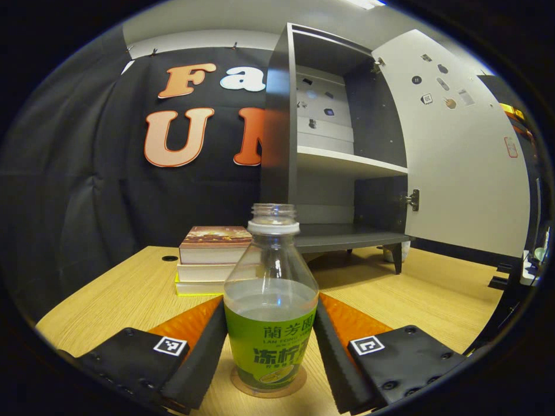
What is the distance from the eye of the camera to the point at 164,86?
1.997ft

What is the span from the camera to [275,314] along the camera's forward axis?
8.9cm

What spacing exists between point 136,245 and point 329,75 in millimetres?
1267

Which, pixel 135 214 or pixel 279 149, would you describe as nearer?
pixel 279 149

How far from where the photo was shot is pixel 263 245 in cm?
10.6

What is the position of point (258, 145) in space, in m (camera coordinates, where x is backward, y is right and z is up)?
(-0.730, -0.075, 0.291)

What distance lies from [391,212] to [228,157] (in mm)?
625

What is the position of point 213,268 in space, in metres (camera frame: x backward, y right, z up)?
(-0.370, -0.137, -0.147)

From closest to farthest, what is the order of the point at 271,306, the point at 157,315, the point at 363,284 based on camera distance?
the point at 271,306
the point at 157,315
the point at 363,284

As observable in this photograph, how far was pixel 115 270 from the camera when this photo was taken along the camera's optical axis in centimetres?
36.3

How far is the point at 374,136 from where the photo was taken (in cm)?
54.6

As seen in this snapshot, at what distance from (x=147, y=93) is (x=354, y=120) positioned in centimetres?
98.1

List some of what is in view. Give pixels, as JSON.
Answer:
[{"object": "round brown coaster", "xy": [297, 383]}, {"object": "clear green-labelled bottle", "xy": [272, 304]}]

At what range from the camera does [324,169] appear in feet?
1.58

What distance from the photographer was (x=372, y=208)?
22.14 inches

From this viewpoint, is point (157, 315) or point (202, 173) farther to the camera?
point (202, 173)

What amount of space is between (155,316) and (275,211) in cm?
33.8

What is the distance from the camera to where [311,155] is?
1.114 ft
